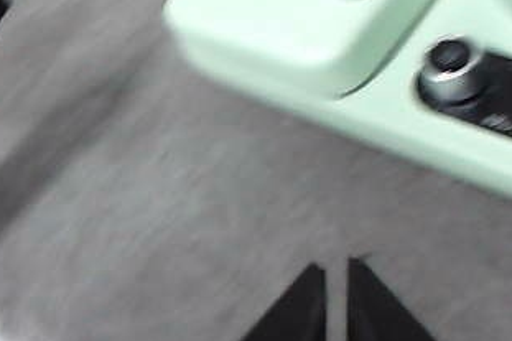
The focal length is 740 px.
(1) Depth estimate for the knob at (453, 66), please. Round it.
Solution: Relative to the camera, the knob at (453, 66) sits at a depth of 0.40 m.
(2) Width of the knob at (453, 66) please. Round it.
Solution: Edge to edge, the knob at (453, 66) spans 0.03 m.
